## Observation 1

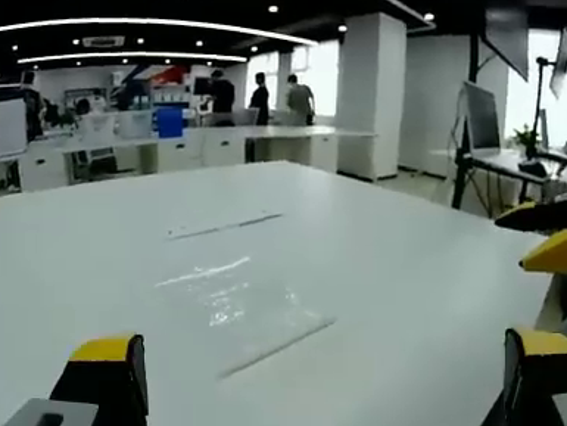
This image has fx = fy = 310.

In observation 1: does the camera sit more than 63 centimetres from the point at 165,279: No
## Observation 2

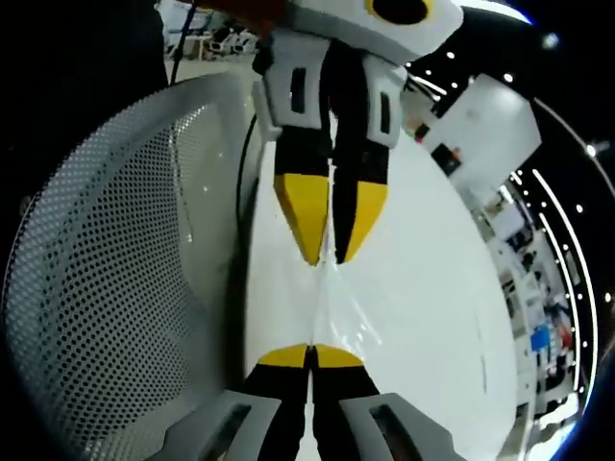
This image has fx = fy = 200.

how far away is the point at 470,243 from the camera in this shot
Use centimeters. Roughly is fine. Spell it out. Forty-eight centimetres
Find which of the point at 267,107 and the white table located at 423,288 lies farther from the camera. The white table located at 423,288
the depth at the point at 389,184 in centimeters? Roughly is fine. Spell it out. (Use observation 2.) Forty-nine centimetres
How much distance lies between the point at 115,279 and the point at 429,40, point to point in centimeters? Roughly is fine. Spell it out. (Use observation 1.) Five hundred fifty-eight centimetres
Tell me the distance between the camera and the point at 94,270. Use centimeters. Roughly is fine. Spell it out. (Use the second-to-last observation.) Forty-six centimetres
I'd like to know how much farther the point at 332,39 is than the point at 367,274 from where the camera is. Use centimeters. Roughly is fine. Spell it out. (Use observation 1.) Four hundred seventy-one centimetres
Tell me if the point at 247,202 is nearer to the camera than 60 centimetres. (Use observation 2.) Yes
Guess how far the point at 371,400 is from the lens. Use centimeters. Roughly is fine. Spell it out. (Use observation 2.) Five centimetres
